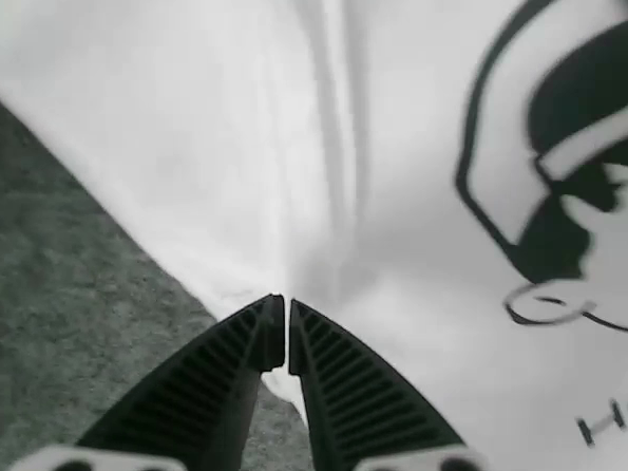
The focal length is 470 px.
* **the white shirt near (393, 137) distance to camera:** 13.0 cm
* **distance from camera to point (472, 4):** 11.6 cm
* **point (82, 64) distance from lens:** 12.5 cm
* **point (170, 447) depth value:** 8.1 cm
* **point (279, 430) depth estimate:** 19.3 cm
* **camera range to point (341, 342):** 11.2 cm
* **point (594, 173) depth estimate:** 13.1 cm
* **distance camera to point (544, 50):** 11.9 cm
